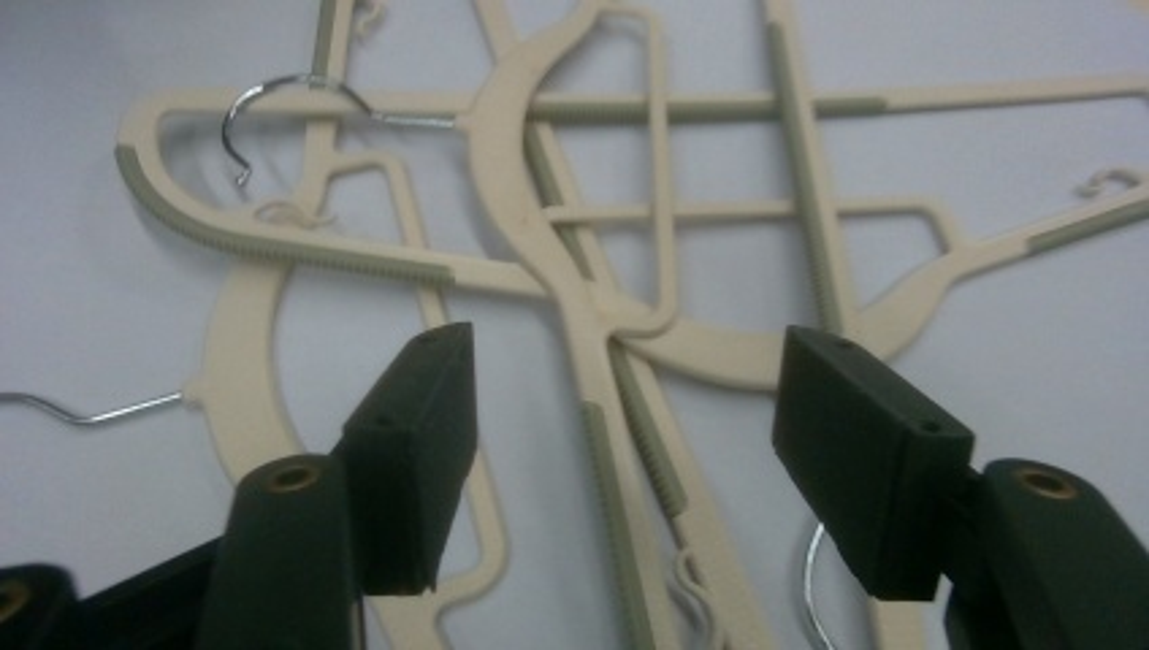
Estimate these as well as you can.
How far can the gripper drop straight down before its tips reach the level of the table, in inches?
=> Around 2.6 inches.
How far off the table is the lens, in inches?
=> Around 6.6 inches.
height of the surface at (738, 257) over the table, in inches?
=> Around 0.0 inches.
